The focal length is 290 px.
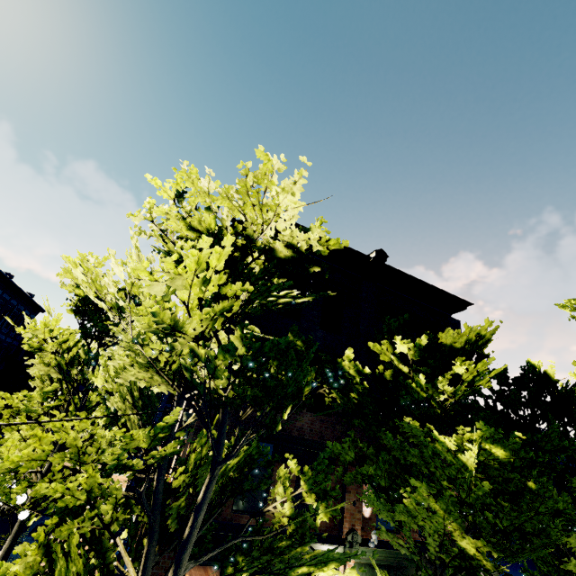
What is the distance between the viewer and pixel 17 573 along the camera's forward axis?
14.7ft

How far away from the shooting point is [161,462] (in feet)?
14.7

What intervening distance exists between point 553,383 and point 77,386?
16194 mm

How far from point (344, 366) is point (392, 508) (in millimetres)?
3234

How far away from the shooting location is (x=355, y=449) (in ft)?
24.4

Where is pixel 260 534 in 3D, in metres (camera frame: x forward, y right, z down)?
(4.86, -0.46, 4.15)

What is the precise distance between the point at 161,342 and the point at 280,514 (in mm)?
3658

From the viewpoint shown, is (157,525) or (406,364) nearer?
(157,525)

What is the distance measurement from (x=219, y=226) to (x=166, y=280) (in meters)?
2.29

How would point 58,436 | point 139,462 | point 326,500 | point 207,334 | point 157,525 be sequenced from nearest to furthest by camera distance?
1. point 207,334
2. point 139,462
3. point 326,500
4. point 157,525
5. point 58,436

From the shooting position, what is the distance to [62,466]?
5215 mm

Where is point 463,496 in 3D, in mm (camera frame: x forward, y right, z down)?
(5840, 3568, 4225)

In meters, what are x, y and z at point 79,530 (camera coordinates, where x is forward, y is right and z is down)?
(4.30, -3.11, 3.62)

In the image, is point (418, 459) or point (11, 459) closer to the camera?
point (11, 459)

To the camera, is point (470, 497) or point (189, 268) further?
point (470, 497)

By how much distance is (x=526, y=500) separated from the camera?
333 inches

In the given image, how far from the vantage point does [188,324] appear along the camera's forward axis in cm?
331

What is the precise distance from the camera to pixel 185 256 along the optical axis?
4809 millimetres

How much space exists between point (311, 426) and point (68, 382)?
7708 mm

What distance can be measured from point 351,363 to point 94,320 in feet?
26.6

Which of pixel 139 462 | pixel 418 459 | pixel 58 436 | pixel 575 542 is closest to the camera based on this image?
pixel 139 462

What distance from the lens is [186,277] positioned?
3014 mm

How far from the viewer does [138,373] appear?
14.9 ft
